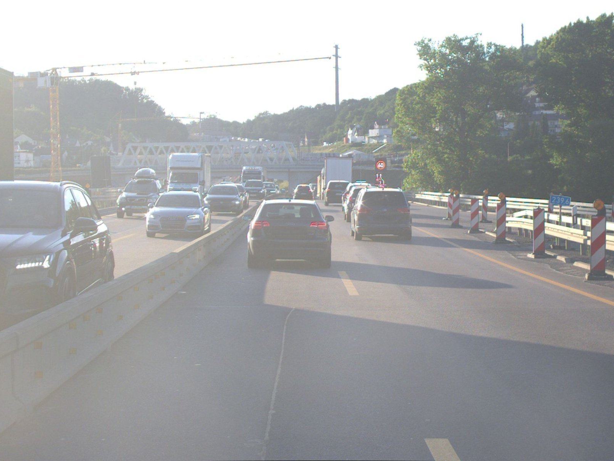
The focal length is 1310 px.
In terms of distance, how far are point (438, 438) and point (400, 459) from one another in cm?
60

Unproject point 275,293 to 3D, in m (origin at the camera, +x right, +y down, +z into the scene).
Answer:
(-0.49, 0.98, 20.71)

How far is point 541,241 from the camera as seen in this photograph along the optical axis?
128 feet

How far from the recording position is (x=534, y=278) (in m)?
24.6

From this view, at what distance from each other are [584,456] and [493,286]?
14.3 meters

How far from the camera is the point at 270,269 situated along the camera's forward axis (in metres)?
26.3

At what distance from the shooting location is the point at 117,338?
1295 cm

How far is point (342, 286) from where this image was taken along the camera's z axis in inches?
869

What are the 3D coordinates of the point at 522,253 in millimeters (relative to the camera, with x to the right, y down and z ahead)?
(5537, 582, 33799)

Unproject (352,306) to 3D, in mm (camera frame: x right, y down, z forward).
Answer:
(633, 1065, 18470)

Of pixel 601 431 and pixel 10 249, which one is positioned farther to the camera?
pixel 10 249

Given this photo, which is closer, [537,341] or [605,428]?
[605,428]

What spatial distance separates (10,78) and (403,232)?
16.6 m

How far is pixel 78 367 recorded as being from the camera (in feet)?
35.7

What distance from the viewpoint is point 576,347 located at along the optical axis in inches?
538

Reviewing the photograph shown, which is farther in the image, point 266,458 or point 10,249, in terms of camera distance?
point 10,249

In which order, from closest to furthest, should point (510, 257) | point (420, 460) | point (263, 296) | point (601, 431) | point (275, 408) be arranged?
point (420, 460) → point (601, 431) → point (275, 408) → point (263, 296) → point (510, 257)

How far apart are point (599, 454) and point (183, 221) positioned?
34.3 metres

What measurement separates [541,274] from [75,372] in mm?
16463

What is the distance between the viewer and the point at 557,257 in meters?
31.5

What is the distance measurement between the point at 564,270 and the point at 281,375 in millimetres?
16906

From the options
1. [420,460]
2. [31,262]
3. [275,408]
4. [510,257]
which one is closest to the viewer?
[420,460]

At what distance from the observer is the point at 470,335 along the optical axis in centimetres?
1476
